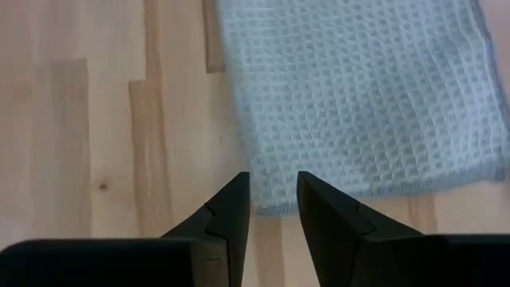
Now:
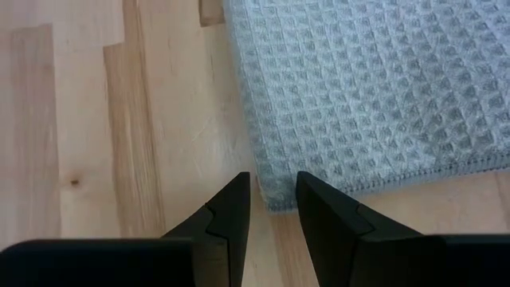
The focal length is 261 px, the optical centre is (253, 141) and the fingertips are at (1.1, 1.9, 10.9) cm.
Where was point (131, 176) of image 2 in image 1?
[148, 183]
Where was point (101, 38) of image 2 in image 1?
[127, 74]
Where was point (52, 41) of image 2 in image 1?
[87, 74]
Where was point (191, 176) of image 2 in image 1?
[195, 186]
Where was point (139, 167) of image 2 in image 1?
[154, 176]
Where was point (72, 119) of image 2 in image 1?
[102, 137]
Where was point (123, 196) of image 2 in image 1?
[141, 199]
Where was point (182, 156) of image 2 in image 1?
[189, 171]
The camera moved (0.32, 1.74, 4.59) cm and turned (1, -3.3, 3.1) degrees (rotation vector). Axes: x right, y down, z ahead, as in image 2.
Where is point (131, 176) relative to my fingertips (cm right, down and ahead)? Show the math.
Match in image 1: (148, 183)
Lens distortion: small
With the camera's turn undone = (148, 183) rotated by (-1, 3.3, -3.1) degrees = (167, 192)
Disparity in x = 167 - 131 = 36 px
Pixels from centre = 167 - 253 = -86 px
Depth = (focal length * move right - pixels from centre * move ahead) / disparity = (261 * 0.32 - (-86) * 4.59) / 36 = (83.52 - (-394.74)) / 36 = 478.26 / 36 = 13.3 cm
Right of the camera = (x - centre x) * depth / focal length = (131 - 253) * 13.3 / 261 = -6.2 cm
Down from the camera = (y - centre y) * depth / focal length = (176 - 141) * 13.3 / 261 = 1.8 cm
From the fingertips = (right, down, depth) - fingertips = (-6.2, 1.8, 13.3) - (1.1, 1.9, 10.9) = (-7.3, -0.1, 2.4) cm
Between the fingers? no
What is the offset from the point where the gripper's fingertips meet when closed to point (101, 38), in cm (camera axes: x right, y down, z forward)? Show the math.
Match in image 1: (127, 74)
Lens distortion: small
With the camera's turn undone = (127, 74) rotated by (-1, 3.3, -3.1) degrees = (142, 87)
Disparity in y = 87 - 38 = 49 px
Pixels from centre = 87 - 141 = -54 px
Depth = (focal length * move down - pixels from centre * move ahead) / disparity = (261 * 1.74 - (-54) * 4.59) / 49 = (454.14 - (-247.86)) / 49 = 702 / 49 = 14.3 cm
Right of the camera = (x - centre x) * depth / focal length = (101 - 253) * 14.3 / 261 = -8.3 cm
Down from the camera = (y - centre y) * depth / focal length = (38 - 141) * 14.3 / 261 = -5.6 cm
From the fingertips = (right, down, depth) - fingertips = (-8.3, -5.6, 14.3) - (1.1, 1.9, 10.9) = (-9.4, -7.5, 3.4) cm
Between the fingers? no
